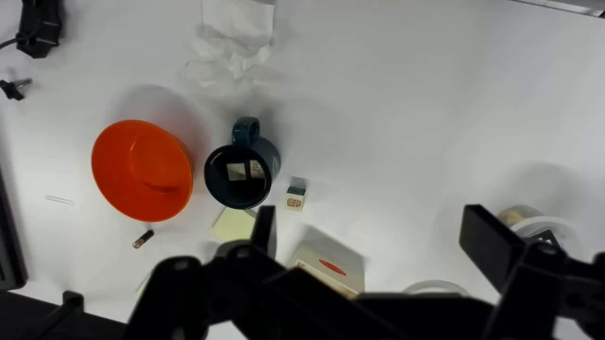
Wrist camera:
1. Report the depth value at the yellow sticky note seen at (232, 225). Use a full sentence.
The camera sees the yellow sticky note seen at (232, 225) at a depth of 64 cm.
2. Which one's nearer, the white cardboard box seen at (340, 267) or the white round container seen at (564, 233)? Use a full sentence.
For the white cardboard box seen at (340, 267) versus the white round container seen at (564, 233), closer to the camera is the white round container.
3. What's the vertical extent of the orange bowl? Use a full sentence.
The orange bowl rises 6 cm from the tabletop.
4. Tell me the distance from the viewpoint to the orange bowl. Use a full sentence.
Judging by eye, the orange bowl is 63 cm from the camera.
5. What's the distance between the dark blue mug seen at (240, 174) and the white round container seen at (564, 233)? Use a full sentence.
The actual distance between the dark blue mug seen at (240, 174) and the white round container seen at (564, 233) is close to 49 cm.
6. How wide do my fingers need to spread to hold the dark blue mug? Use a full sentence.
The breadth of the dark blue mug is about 9 cm.
